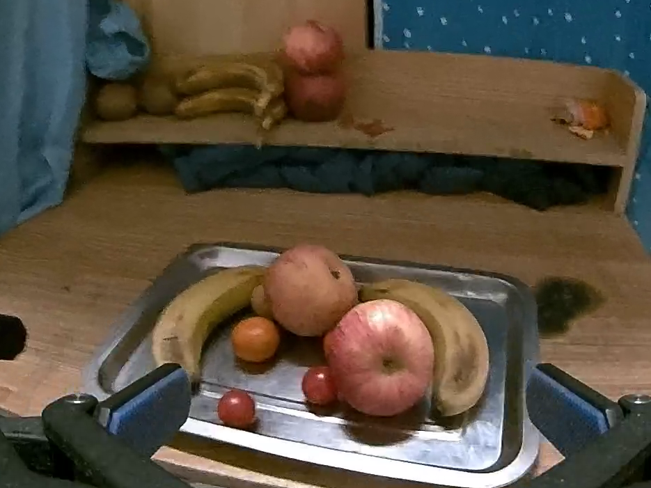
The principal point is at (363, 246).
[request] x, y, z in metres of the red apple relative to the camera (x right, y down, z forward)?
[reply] (0.014, 0.064, 0.290)
